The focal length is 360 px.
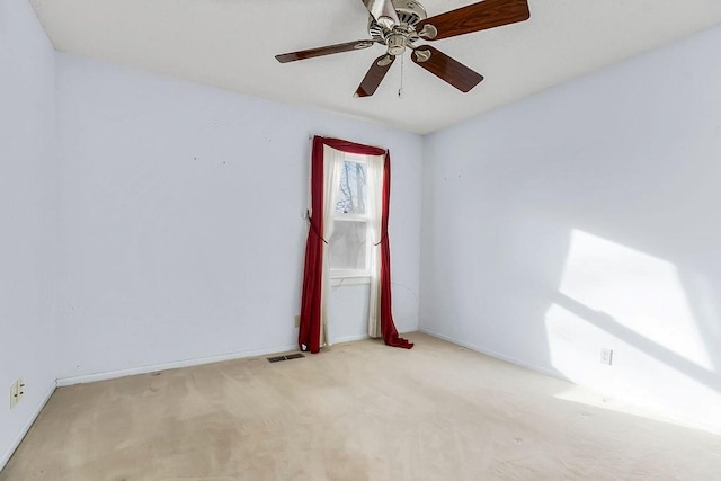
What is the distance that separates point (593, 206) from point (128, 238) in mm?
3480

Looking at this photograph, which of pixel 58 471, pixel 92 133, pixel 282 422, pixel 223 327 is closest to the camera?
pixel 58 471

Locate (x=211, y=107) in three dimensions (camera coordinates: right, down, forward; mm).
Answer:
(-1260, -1122, 3025)

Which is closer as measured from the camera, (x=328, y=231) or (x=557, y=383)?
(x=557, y=383)

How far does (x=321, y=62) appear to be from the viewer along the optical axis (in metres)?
2.58

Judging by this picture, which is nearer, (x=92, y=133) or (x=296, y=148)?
(x=92, y=133)

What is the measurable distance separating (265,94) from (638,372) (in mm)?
3542

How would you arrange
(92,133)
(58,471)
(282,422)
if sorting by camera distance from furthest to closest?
1. (92,133)
2. (282,422)
3. (58,471)

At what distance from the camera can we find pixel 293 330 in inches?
135

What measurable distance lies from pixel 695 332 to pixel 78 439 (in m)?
3.54

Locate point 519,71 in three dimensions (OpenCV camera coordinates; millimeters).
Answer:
(1194, -1266, 2686)

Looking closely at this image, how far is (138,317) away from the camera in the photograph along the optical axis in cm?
275

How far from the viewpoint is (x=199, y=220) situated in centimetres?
298

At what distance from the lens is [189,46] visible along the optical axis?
95.3 inches

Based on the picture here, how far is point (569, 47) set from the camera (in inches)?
93.0

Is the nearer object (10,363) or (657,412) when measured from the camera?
(10,363)

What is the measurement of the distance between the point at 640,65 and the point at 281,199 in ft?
9.51

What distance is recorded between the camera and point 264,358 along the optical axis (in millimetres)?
3166

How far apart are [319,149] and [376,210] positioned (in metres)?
0.90

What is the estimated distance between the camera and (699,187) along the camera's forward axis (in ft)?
7.07

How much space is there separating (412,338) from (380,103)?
8.10 ft

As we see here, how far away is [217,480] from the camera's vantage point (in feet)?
5.20

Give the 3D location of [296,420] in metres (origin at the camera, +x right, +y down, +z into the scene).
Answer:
(-0.38, 1.07, 2.12)
